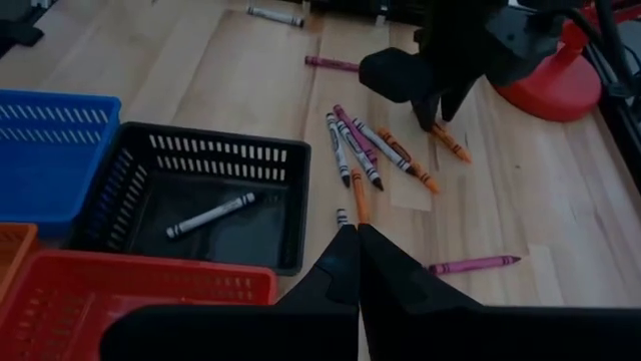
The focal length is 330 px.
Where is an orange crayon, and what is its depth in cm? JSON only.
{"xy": [439, 131], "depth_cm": 37.0}
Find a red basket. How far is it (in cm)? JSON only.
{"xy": [76, 289], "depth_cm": 22.6}
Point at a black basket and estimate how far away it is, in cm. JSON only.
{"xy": [174, 170], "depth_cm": 29.7}
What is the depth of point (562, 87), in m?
0.408
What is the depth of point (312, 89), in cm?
38.3
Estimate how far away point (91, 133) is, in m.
0.289
